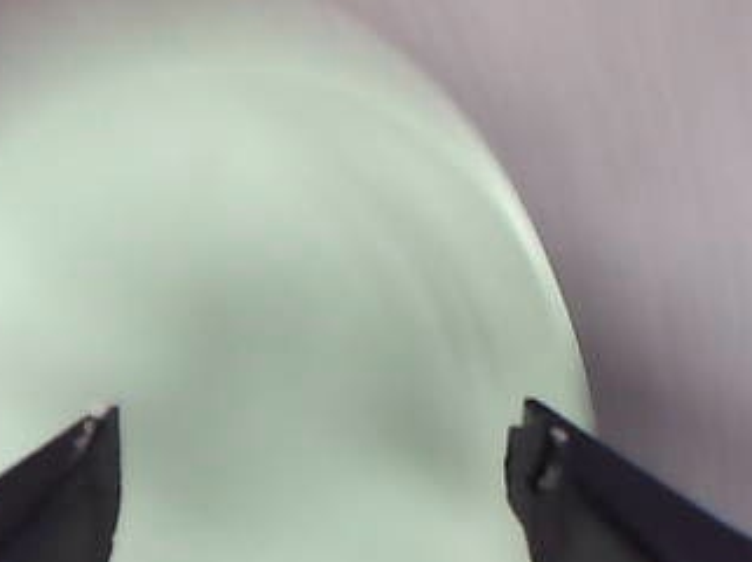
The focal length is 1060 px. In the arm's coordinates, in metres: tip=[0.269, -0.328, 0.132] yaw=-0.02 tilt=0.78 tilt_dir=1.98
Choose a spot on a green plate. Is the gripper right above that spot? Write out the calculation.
Green plate: pixel (179, 200)
Spot straight below the gripper: (530, 507)
Error right in the picture ≈ -0.087 m
Error up in the picture ≈ 0.082 m
Picture right, in the arm's axes = (cos(yaw), sin(yaw)) = (cos(-0.02), sin(-0.02)) = (1.000, -0.020)
Picture up, in the arm's axes = (-sin(yaw), cos(yaw)) = (0.020, 1.000)
Move = error right * picture right + error up * picture up = -0.087 * (1.000, -0.020) + 0.082 * (0.020, 1.000) = (-0.085, 0.084) m
New position = tip + move = (0.269, -0.328) + (-0.085, 0.084) = (0.184, -0.244) m
Length of the move = sqrt((-0.085)^2 + 0.084^2) = 0.120 m
Lined up (within 0.02 m)? 0.120 >= 0.02, so no
